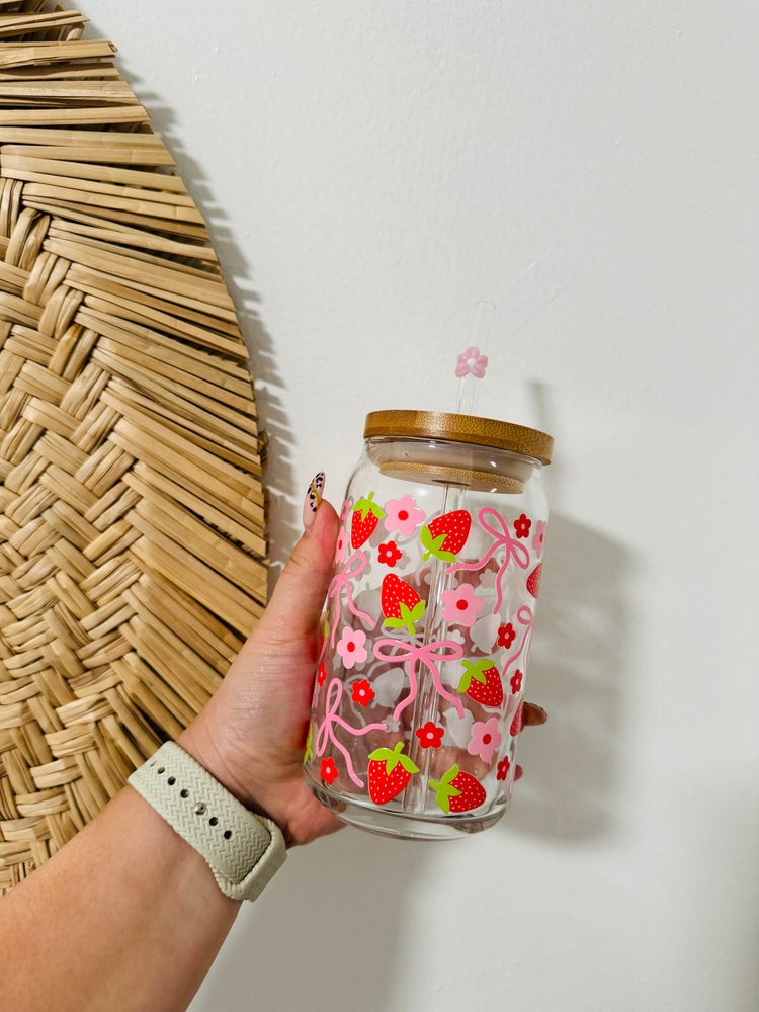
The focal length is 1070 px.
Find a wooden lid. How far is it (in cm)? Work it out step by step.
Position in the image: (460, 431)
Edges: (367, 419), (552, 443)
Apparent size = √((552 - 367)² + (443 - 419)²) = 187 px
Physical size ≈ 6.4 cm
Distance from the camera = focal length × physical size / apparent size = 1070 × 6.4 / 187 = 36.6 cm
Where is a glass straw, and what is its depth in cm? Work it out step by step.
Position in the image: (439, 577)
Edges: (411, 812), (480, 302)
Apparent size = √((480 - 411)² + (812 - 302)²) = 515 px
Physical size ≈ 18.8 cm
Distance from the camera = focal length × physical size / apparent size = 1070 × 18.8 / 515 = 39.1 cm
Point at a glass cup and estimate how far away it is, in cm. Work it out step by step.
Position in the image: (429, 623)
Edges: (399, 836), (459, 417)
Apparent size = √((459 - 399)² + (836 - 417)²) = 423 px
Physical size ≈ 15.3 cm
Distance from the camera = focal length × physical size / apparent size = 1070 × 15.3 / 423 = 38.7 cm
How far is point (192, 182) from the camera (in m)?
0.44
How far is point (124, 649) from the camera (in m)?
0.44
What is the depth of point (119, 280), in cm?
42.6
